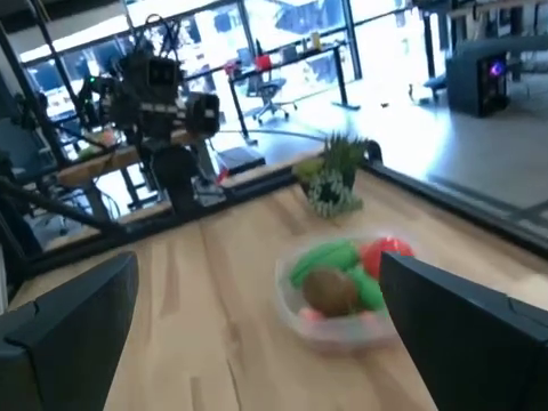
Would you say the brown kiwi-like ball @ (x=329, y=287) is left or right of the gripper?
right
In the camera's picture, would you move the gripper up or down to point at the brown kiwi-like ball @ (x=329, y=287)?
down
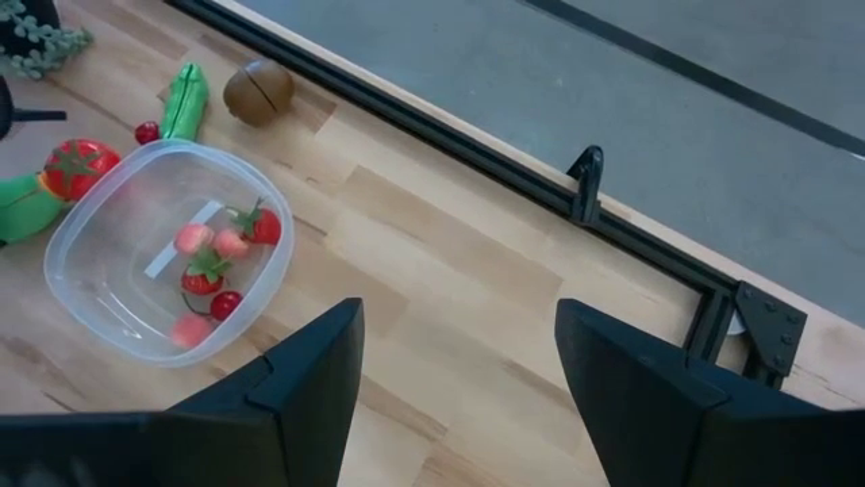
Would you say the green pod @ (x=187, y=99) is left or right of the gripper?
left
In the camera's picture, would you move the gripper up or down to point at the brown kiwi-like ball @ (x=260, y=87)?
up
